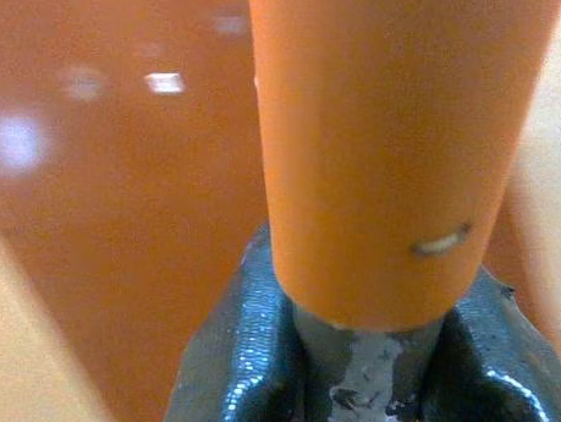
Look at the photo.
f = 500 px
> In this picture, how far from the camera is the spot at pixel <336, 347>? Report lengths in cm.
6.4
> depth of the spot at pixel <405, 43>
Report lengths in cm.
4.9
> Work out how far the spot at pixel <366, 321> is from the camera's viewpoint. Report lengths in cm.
6.0
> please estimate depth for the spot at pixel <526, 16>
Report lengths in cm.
4.8
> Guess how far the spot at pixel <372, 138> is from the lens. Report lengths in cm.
5.5
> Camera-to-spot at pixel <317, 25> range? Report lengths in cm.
5.2
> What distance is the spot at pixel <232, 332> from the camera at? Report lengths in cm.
6.4
